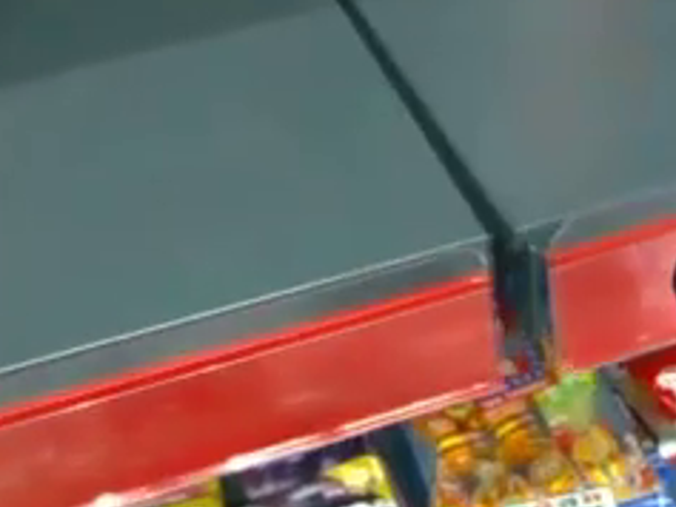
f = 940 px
Pixel column 446, row 123 — depth (metres)? No need to be exact. Digits only. 0.32
Pixel column 660, row 428 — depth (metres)? No need to be exact. Digits only. 0.69
Pixel column 55, row 437 — depth (metres)? No need to be exact. Digits only. 0.25
Pixel column 560, row 155 — depth (metres)? No need to be exact. Digits only. 0.31
Pixel column 41, row 442 — depth (metres)? No need to be exact. Digits only. 0.25
Pixel column 306, row 471 — depth (metres)? No need to be exact. Digits only. 0.66
Less than 0.4 metres between the lens and pixel column 323, row 405? Yes or no? Yes.
dist pixel column 446, row 123 to pixel column 660, row 428 (metres)? No need to be exact. Digits only. 0.45
